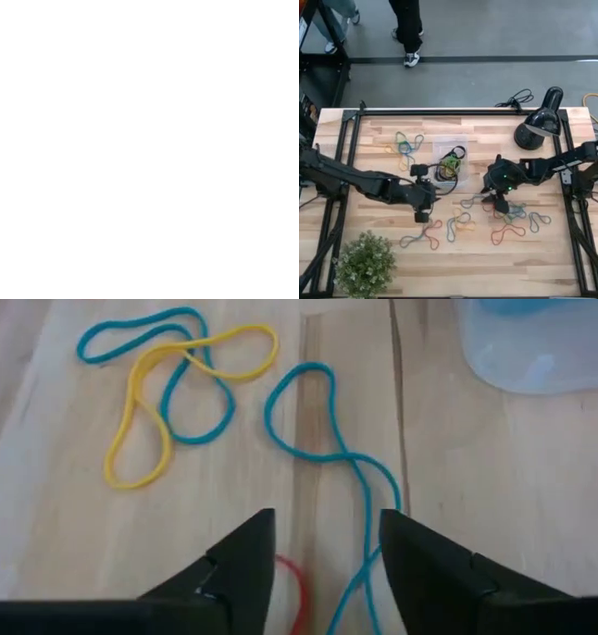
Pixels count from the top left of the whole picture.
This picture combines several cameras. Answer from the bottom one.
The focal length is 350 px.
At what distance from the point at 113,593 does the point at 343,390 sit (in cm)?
13.1

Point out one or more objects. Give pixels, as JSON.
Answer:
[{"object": "blue band", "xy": [331, 437]}]

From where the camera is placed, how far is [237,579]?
0.211 ft

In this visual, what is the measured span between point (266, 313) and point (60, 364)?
0.435 ft

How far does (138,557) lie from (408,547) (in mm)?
118

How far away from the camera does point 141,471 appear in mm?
168

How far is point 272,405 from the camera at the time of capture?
0.534 feet

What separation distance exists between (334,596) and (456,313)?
0.132 metres

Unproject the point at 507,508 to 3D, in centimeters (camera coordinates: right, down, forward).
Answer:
(7.3, 1.4, 12.2)

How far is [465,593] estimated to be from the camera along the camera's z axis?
6.4cm

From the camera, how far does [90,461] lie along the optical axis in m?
0.179

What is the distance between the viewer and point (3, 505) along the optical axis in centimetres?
18.3

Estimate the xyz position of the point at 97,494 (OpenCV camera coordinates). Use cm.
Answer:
(-9.7, 1.3, 17.0)

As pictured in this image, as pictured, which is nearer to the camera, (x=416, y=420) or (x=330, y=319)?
(x=416, y=420)

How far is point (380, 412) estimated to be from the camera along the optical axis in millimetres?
148

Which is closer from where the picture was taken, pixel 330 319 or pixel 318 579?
pixel 318 579

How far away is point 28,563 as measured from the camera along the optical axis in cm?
16.5
